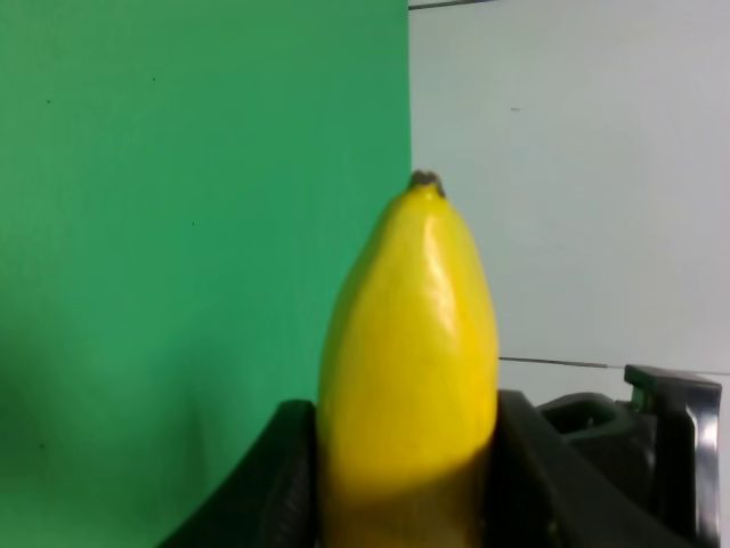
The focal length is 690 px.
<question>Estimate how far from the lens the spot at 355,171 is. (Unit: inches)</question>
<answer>About 23 inches</answer>
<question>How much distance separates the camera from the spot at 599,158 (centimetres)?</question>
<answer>About 65 centimetres</answer>
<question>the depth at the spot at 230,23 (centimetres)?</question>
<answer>About 42 centimetres</answer>
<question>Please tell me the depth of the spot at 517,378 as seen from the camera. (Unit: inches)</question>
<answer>About 28 inches</answer>
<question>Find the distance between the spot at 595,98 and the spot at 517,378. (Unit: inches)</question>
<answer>About 11 inches</answer>
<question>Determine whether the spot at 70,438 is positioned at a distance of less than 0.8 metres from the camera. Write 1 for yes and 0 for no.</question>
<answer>1</answer>
